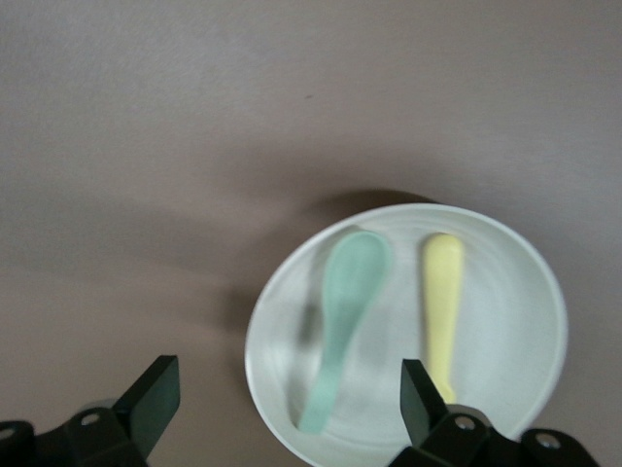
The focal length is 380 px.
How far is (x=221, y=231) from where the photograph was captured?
23.4 cm

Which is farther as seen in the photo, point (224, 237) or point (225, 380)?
point (225, 380)

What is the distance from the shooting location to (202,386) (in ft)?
0.866

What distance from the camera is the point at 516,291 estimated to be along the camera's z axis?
0.820 ft

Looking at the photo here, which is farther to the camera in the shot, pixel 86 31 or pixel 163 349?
pixel 163 349

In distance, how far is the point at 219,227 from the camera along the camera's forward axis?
9.16 inches

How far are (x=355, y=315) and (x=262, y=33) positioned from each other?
17.3 centimetres

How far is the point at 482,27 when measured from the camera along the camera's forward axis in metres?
0.209

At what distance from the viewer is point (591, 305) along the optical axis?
26.5cm

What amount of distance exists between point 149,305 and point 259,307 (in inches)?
3.02

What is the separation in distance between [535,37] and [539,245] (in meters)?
0.128

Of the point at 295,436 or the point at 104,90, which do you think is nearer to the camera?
the point at 104,90

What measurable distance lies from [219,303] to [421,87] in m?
0.182

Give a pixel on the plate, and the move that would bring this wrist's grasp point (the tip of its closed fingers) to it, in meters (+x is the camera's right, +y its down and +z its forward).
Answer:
(515, 321), offset (0.148, -0.005, 0.091)

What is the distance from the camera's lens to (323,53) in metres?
0.208

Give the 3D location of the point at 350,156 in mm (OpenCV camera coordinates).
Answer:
(22, -49, 226)

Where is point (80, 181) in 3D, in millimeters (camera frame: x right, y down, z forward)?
(-137, -33, 220)

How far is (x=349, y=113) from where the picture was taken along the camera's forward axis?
21.9 centimetres
